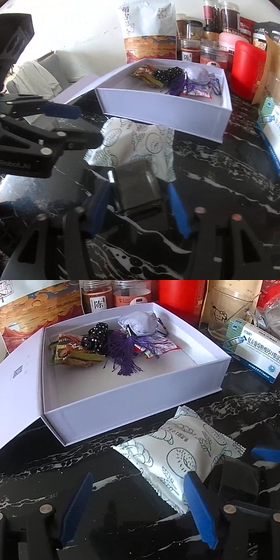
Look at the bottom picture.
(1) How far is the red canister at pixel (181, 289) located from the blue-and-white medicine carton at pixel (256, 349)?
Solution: 18.7cm
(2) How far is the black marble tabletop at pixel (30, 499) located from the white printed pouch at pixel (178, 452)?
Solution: 16.4cm
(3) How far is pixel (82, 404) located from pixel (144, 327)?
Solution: 16.7cm
